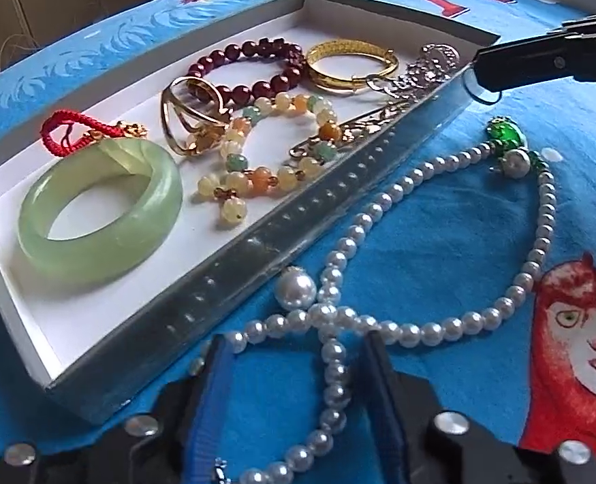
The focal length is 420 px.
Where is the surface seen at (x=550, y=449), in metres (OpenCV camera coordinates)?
(0.077, 0.063, 0.100)

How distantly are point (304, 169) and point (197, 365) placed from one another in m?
0.094

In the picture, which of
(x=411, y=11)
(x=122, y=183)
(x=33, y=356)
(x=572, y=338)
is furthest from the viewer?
(x=411, y=11)

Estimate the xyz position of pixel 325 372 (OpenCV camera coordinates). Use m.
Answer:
(0.009, 0.040, 0.125)

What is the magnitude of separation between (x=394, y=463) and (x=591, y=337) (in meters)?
0.102

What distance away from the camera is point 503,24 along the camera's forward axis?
322 millimetres

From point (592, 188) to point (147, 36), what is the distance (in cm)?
38.6

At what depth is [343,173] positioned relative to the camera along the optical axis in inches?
5.86

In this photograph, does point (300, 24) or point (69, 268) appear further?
point (300, 24)

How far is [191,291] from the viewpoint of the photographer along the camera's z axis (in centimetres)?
11.7

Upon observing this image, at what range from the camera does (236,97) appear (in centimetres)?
22.6

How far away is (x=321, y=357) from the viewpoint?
0.129 m

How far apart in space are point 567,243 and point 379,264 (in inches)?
3.29

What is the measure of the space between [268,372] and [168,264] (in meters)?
0.059

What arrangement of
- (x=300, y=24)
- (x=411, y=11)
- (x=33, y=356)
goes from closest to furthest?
(x=33, y=356) < (x=411, y=11) < (x=300, y=24)

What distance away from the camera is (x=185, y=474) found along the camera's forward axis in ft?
0.220

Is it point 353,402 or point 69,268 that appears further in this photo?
point 69,268

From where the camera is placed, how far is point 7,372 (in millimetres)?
130

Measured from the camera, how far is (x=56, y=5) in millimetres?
865

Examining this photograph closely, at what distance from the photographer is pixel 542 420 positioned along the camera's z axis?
10.7 cm

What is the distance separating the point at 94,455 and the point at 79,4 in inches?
48.44

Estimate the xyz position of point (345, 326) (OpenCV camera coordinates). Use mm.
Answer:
(15, 27, 131)
